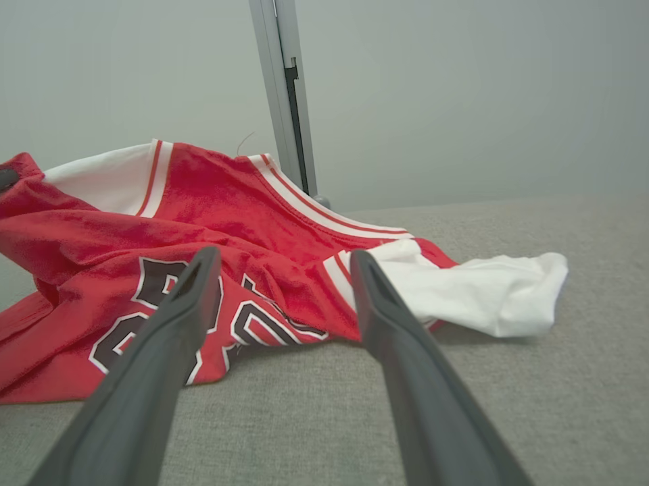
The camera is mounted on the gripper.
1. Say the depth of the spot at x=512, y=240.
Roughly 29.4cm.
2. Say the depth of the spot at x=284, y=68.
Roughly 55.9cm.
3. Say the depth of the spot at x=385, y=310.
Roughly 8.4cm.
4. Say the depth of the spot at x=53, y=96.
Roughly 58.0cm.
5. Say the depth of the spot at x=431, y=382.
Roughly 6.8cm.
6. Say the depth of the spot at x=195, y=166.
Roughly 26.1cm.
